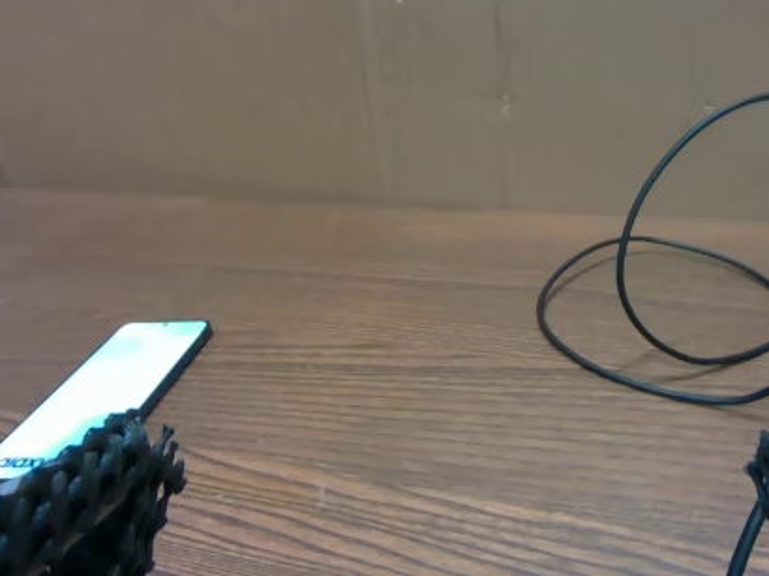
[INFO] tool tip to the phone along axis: 27 cm.
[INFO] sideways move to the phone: 24 cm to the left.
